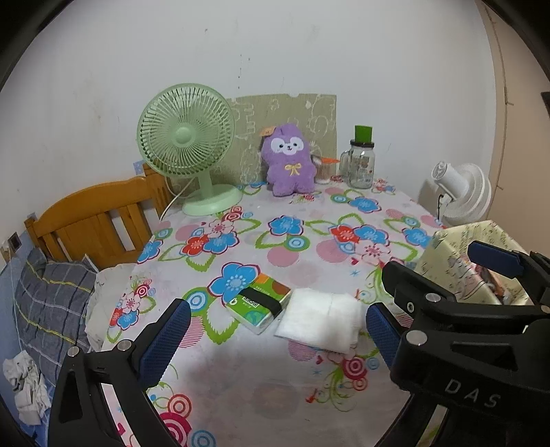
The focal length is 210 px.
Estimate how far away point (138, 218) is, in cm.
63.4
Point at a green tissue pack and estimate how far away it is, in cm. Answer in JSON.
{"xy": [260, 303], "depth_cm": 25.3}
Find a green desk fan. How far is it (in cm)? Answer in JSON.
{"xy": [187, 146], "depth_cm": 37.1}
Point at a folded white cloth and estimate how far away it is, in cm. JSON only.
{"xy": [321, 321], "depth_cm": 22.5}
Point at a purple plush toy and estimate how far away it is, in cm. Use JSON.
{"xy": [289, 159], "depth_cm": 53.2}
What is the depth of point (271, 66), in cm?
47.0
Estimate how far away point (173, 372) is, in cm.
19.5
